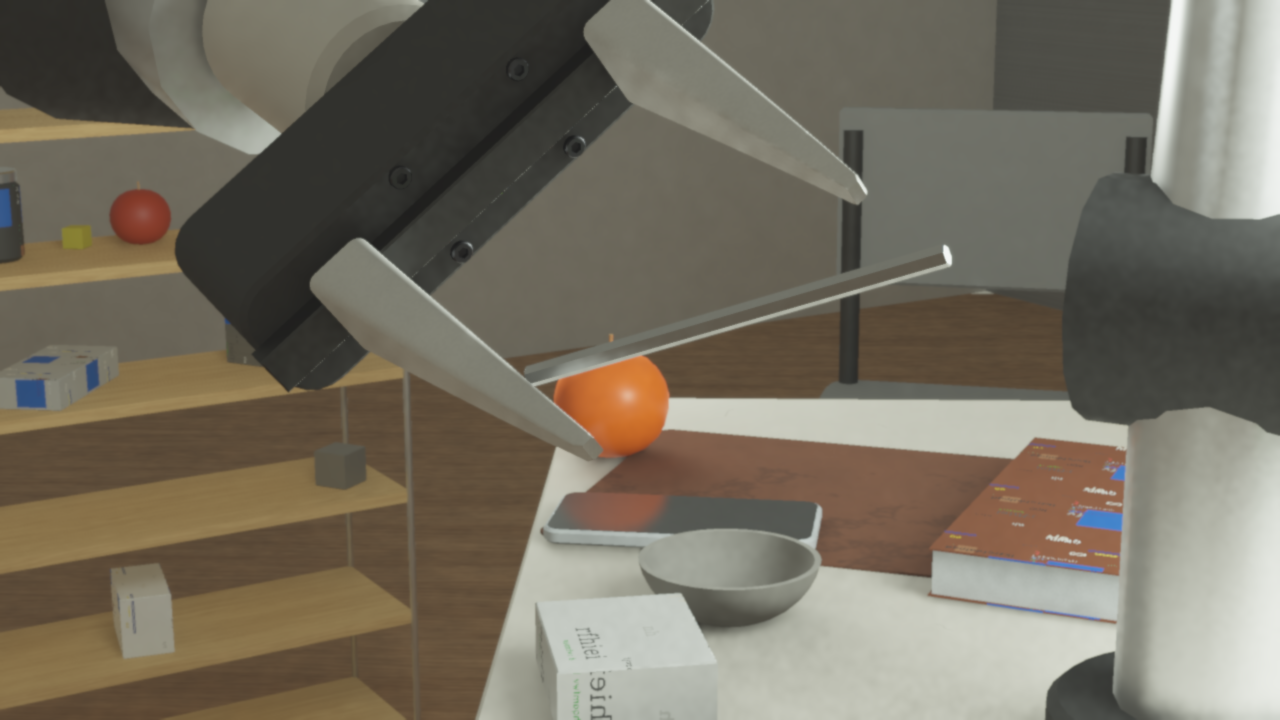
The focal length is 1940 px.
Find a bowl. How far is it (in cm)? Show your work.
Position in the image: (731, 569)
Edge pixels: (645, 578), (815, 578)
Size in the image = 815 - 645 = 170 px
Physical size: about 7.9 cm
Depth = focal length * physical size / size in the image = 1940 * 7.9 / 170 = 90.2 cm
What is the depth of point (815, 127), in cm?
525.7
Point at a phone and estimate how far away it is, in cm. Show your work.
Position in the image: (672, 517)
Edge pixels: (549, 517), (818, 528)
Size in the image = sqrt((818 - 549)^2 + (528 - 517)^2) = 269 px
Physical size: about 14.4 cm
Depth = focal length * physical size / size in the image = 1940 * 14.4 / 269 = 103.9 cm
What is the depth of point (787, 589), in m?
0.893
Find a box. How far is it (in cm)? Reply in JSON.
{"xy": [625, 659], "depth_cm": 80.2}
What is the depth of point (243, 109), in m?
0.517
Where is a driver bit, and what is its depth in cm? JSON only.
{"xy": [741, 314], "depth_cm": 33.9}
